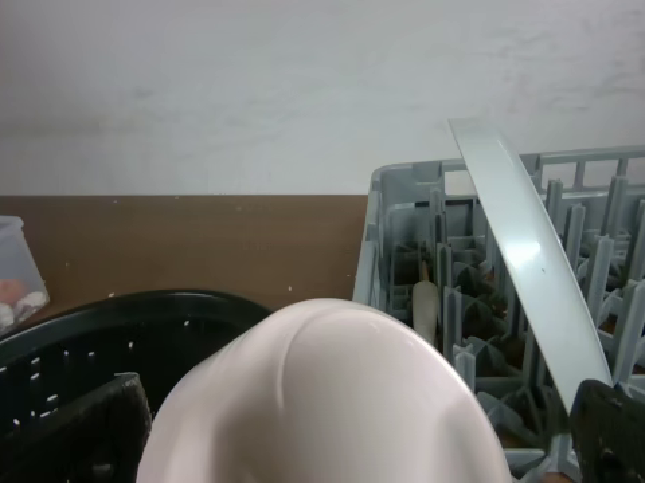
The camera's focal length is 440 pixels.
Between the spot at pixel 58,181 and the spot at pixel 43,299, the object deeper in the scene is the spot at pixel 58,181.
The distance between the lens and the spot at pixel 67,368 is 392 millimeters.
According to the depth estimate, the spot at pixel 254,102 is 638 millimeters from the camera.
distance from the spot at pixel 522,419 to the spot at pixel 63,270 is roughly 558 millimeters
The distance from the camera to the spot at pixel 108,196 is 822 millimeters.
